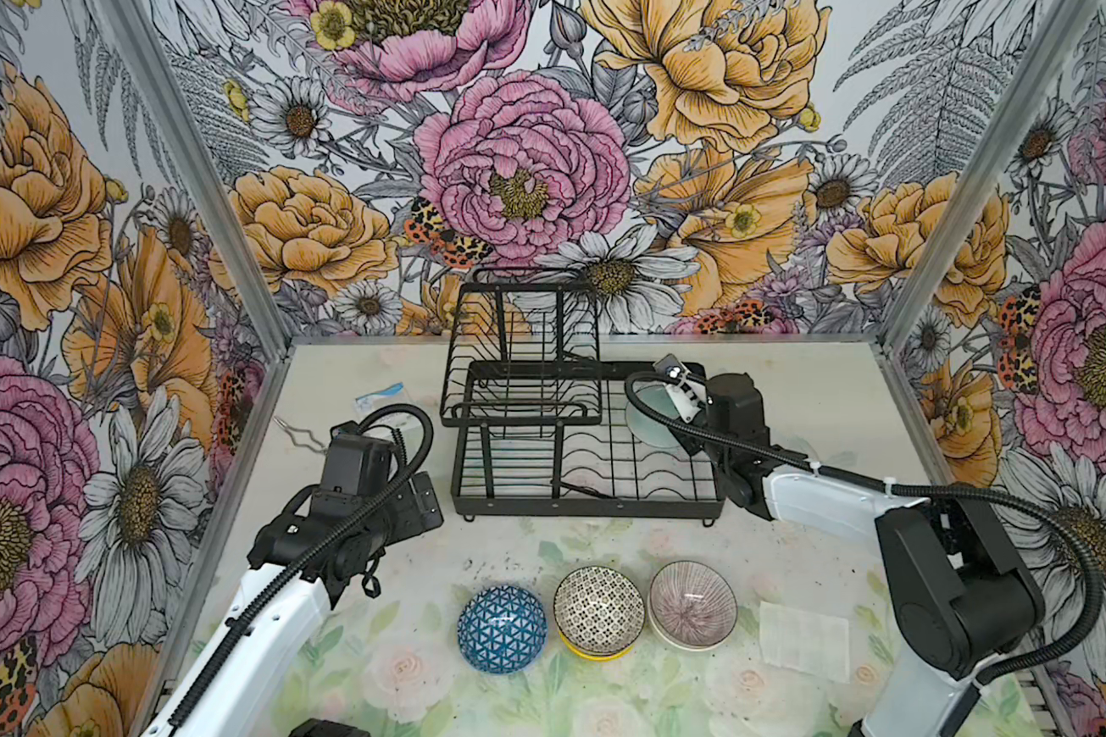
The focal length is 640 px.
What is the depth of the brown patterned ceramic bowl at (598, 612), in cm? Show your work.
Actual size ≈ 11.9 cm
Opposite edges: (553, 612), (644, 612)
Size in the image = 644 − 553 = 91 px
Distance = focal length × actual size / size in the image = 640 × 11.9 / 91 = 83.7 cm
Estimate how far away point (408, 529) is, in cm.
72.8
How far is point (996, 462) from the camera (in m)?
0.994
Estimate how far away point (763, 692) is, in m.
0.837
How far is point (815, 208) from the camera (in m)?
1.068
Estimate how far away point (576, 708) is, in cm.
82.0
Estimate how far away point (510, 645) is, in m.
0.861
